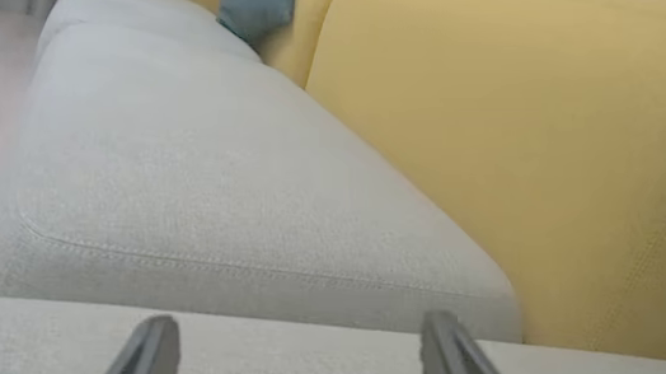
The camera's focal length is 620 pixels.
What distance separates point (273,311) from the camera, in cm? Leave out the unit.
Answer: 54
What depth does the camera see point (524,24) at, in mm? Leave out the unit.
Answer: 892
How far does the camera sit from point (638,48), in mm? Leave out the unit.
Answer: 706
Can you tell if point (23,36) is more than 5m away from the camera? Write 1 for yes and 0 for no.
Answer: 0
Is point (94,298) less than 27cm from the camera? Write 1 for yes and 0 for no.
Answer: 0
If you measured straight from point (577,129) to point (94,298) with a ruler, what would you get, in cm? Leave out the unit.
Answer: 55
